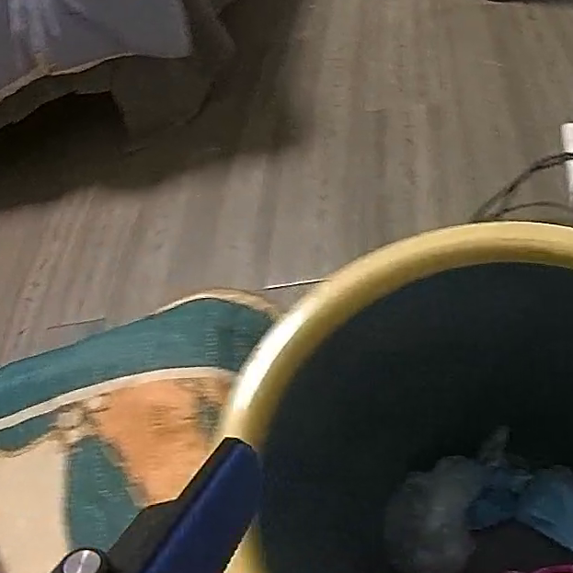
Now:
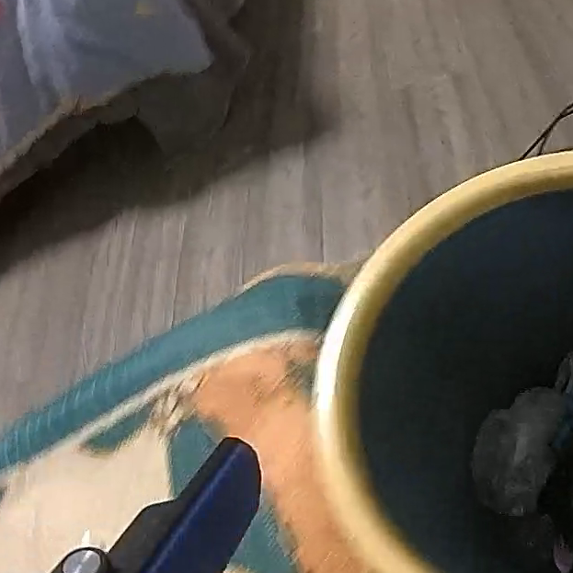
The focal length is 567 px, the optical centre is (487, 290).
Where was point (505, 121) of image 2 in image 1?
[474, 162]
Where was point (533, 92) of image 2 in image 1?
[509, 137]
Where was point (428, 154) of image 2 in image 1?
[390, 186]
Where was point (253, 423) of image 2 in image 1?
[150, 459]
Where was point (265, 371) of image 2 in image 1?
[173, 402]
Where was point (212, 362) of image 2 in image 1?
[120, 383]
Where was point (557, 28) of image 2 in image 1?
[546, 75]
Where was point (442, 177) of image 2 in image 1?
[401, 212]
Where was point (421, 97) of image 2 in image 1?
[395, 125]
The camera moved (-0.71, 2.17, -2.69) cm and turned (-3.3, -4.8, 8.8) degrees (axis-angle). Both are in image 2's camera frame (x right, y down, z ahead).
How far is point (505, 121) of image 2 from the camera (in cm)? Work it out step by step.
In image 1: (474, 162)
Lens distortion: small
Corrected for the turn = (474, 162) rotated by (3.3, 4.8, -8.8) degrees = (499, 127)
Shift in x = 499 − 505 = -6 px, too small to triangulate
Depth by eye ≈ 72.7 cm
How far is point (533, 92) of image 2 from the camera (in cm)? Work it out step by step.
In image 1: (509, 137)
Lens distortion: too large to triangulate
Depth by eye ≈ 74.4 cm
